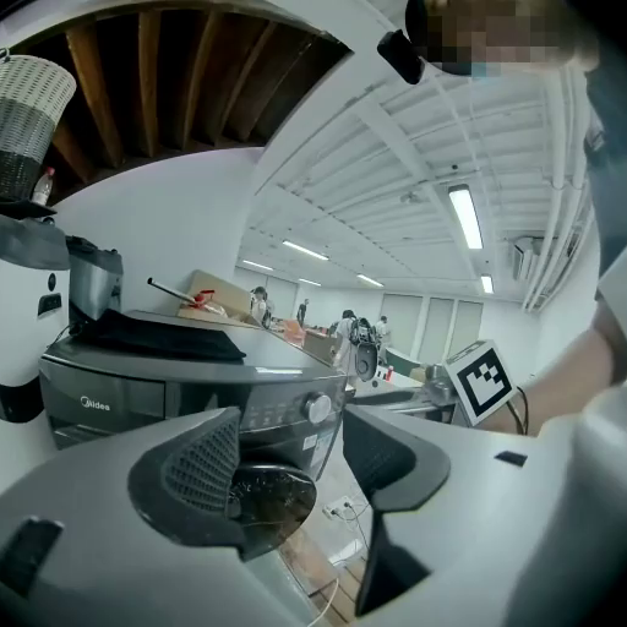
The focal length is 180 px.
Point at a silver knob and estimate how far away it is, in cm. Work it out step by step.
Position in the image: (319, 403)
Edge pixels: (307, 417), (328, 396)
Apparent size = sqrt((328 - 307)**2 + (417 - 396)**2) = 30 px
Real size ~ 6.1 cm
Distance = focal length * real size / apparent size = 180 * 6.1 / 30 = 36.6 cm
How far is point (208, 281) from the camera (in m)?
1.49
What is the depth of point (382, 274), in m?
4.92
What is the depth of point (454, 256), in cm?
270.5
